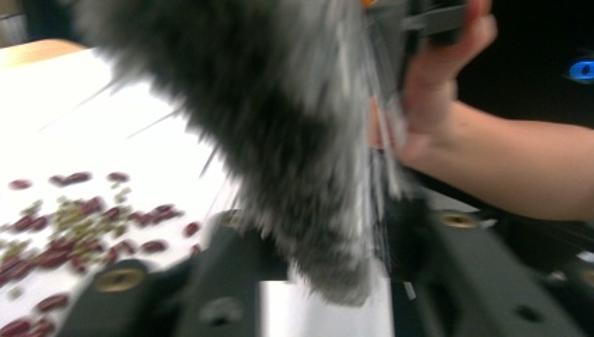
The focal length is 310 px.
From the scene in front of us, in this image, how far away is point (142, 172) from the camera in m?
0.30

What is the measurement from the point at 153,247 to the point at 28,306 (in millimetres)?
76

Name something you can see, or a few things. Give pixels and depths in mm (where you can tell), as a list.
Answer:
- beans (86, 226): 234 mm
- bristles (280, 141)

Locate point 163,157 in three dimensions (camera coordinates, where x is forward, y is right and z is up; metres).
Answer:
(0.323, -0.143, 0.011)

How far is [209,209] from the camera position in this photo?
28.1cm

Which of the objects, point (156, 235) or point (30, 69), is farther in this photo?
point (30, 69)

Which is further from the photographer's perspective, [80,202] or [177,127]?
[177,127]

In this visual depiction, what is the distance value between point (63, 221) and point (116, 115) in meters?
0.17

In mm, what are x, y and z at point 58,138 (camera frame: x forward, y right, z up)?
(306, -242, 31)

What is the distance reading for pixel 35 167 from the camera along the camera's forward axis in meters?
0.27

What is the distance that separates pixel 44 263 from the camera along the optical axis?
20.4cm

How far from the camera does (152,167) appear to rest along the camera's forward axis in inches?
12.04

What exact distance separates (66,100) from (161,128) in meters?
0.12

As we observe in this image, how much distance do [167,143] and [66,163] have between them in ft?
0.31

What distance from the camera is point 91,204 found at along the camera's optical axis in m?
0.25

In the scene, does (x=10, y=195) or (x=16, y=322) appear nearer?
(x=16, y=322)

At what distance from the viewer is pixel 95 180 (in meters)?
0.27

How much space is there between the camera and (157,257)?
0.23 metres
